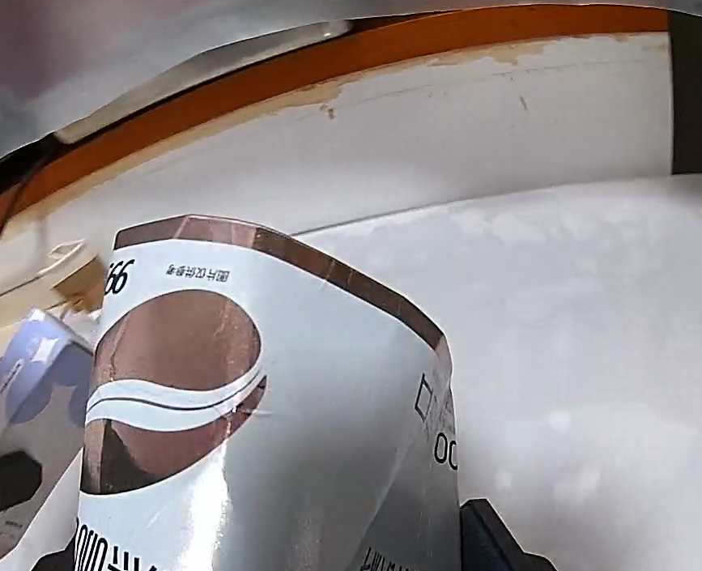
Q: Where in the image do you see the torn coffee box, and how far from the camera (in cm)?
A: (x=263, y=489), 7.6 cm
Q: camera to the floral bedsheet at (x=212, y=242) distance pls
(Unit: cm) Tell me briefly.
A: The camera can't see the floral bedsheet from here.
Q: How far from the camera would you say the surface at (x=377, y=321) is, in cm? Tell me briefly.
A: It's 9.8 cm away.
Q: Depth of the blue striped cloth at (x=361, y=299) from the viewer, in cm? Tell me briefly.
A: I don't see the blue striped cloth anywhere in the frame.
